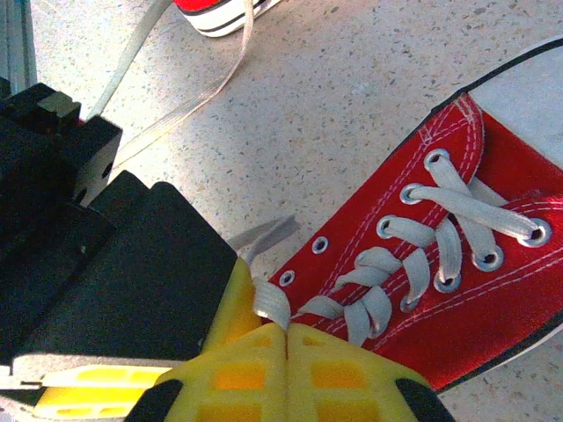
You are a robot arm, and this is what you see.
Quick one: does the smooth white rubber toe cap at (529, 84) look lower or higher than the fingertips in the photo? Higher
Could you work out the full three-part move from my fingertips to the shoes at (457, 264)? 5.8 cm to the right, 0.5 cm up, 2.9 cm forward
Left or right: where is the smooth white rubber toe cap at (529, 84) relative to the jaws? Right
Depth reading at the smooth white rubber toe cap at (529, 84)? 11.8 cm
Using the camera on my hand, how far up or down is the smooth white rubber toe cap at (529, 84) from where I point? 6.0 cm up
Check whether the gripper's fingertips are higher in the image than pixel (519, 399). Yes
